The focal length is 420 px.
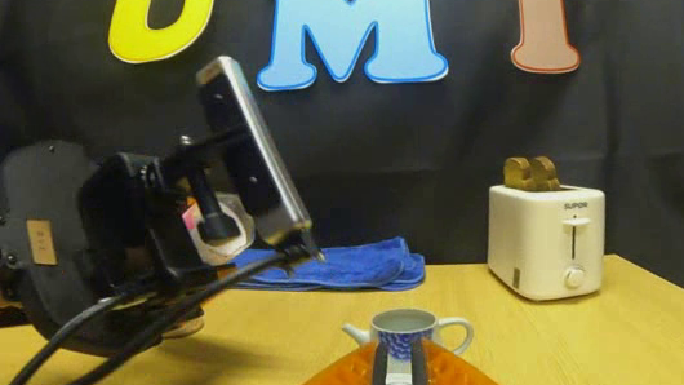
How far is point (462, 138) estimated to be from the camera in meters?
0.701

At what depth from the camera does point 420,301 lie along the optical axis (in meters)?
0.551

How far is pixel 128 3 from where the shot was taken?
29.53 inches

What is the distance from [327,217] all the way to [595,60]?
631 mm

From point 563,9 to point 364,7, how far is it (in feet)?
1.307

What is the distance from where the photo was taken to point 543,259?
472 millimetres

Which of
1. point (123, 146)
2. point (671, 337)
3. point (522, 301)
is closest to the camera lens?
point (671, 337)

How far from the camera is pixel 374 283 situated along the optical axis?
614mm

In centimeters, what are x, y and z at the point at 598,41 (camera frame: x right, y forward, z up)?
(50.3, 65.3, 33.7)

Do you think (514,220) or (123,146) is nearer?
(514,220)

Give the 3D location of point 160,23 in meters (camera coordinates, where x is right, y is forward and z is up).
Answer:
(-0.394, 0.743, 0.388)

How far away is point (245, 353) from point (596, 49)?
2.725 feet

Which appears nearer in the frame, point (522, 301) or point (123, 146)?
point (522, 301)

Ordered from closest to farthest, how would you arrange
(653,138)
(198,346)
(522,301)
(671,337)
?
(671,337) → (198,346) → (522,301) → (653,138)

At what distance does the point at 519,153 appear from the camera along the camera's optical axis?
2.283ft

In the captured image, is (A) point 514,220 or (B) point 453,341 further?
(A) point 514,220

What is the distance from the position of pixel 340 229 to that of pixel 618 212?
0.539 metres

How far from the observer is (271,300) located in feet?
1.907

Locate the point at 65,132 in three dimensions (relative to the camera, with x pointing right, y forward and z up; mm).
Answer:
(-634, 773, 138)

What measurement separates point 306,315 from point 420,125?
1.347ft

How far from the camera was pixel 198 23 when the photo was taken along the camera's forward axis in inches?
28.54

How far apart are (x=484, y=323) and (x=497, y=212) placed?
0.231 metres

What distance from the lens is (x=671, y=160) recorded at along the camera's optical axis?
0.590 metres
